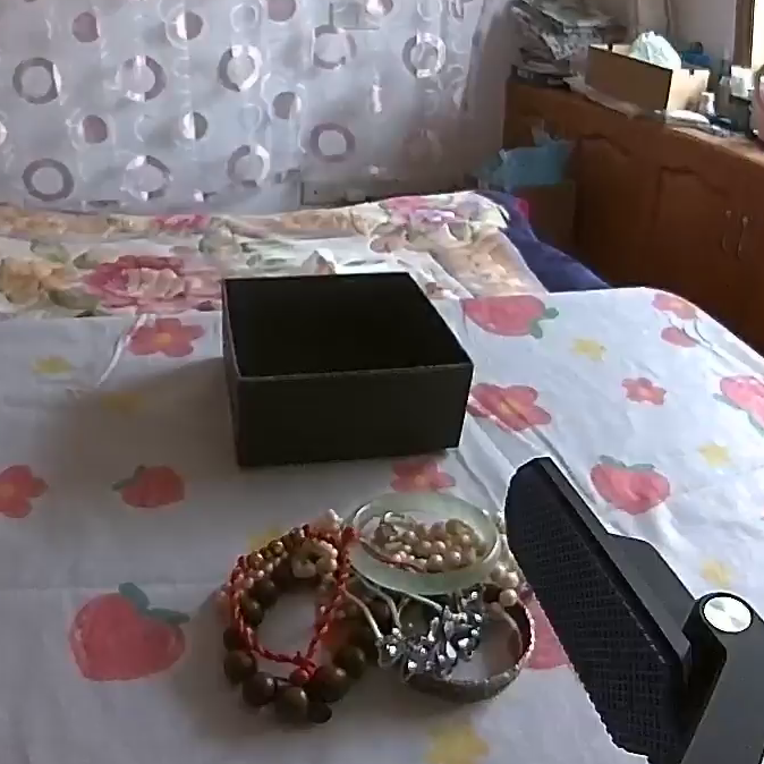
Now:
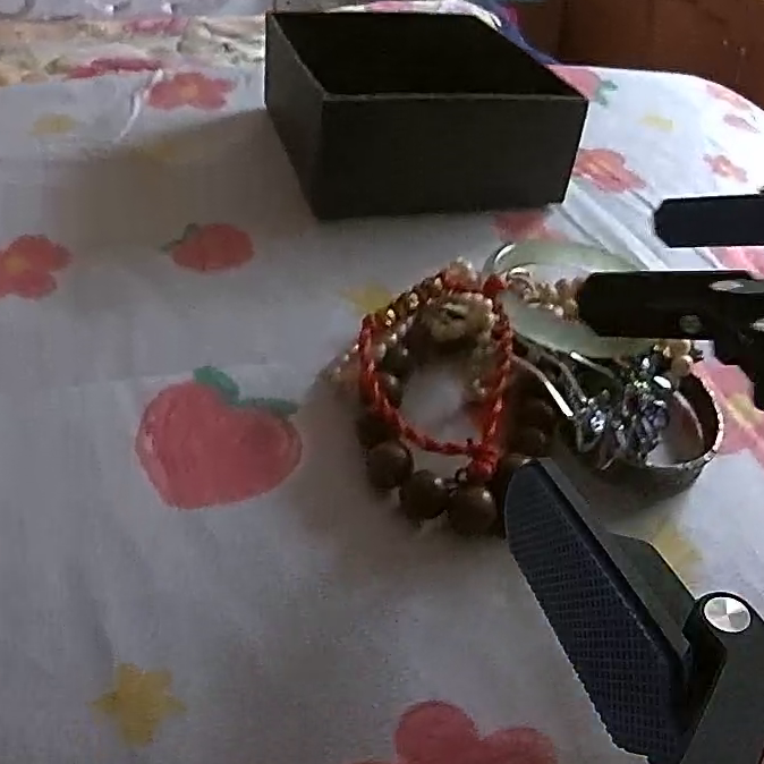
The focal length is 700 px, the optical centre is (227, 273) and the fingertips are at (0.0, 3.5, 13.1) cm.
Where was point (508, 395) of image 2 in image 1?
[337, 622]
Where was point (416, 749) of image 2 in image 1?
out of view
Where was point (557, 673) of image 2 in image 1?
out of view
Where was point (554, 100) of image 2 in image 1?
[445, 369]
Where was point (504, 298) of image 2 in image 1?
[352, 547]
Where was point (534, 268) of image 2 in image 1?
[411, 510]
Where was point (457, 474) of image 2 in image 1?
[284, 677]
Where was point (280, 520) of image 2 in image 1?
[159, 695]
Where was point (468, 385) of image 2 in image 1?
[317, 610]
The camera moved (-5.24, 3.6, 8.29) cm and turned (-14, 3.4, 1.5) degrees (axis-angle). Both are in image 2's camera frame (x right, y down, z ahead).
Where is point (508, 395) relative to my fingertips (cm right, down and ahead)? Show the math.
Same point in image 1: (337, 622)
Lens distortion: large, but it mostly cancels out here
Corrected for the turn = (337, 622) rotated by (14, -3.4, -1.5) degrees = (293, 424)
Shift in x = 293 - 508 = -215 px
Pixels from centre = 293 - 227 = 66 px
Depth = (focal length * move right - pixels from centre * move ahead) / shift = (700 * (-5.24) - 66 * 8.29) / (-215) = (-3668 - 547.14) / (-215) = -4215.14 / (-215) = 19.6 cm
Right of the camera ~ 8.5 cm
Down from the camera ~ 3.6 cm
From the fingertips = (right, down, depth) - fingertips = (8.5, 3.6, 19.6) - (0.0, 3.5, 13.1) = (8.5, 0.1, 6.5) cm
Between the fingers? no
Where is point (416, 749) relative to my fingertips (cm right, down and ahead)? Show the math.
Same point in image 1: out of view, so can't triangulate
Depth by eye ~ 12.7 cm
Right of the camera ~ 4.3 cm
Down from the camera ~ 10.8 cm
From the fingertips = (right, down, depth) - fingertips = (4.3, 10.8, 12.7) - (0.0, 3.5, 13.1) = (4.3, 7.3, -0.4) cm
Between the fingers? no
